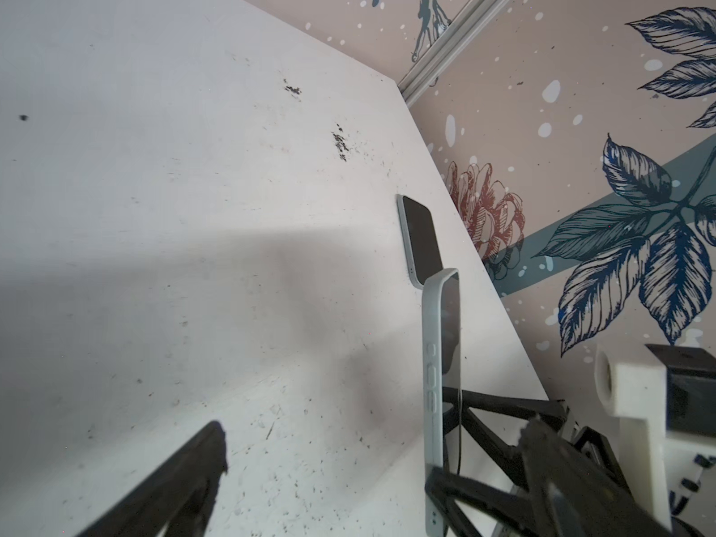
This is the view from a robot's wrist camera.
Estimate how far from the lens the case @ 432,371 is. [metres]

0.166 m

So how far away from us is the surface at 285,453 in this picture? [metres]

0.229 m

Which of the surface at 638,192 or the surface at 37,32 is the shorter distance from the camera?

the surface at 37,32

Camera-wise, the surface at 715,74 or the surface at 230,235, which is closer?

the surface at 230,235

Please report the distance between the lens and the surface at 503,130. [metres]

0.592 m

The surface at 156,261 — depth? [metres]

0.227 m

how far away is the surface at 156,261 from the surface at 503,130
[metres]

0.627 m

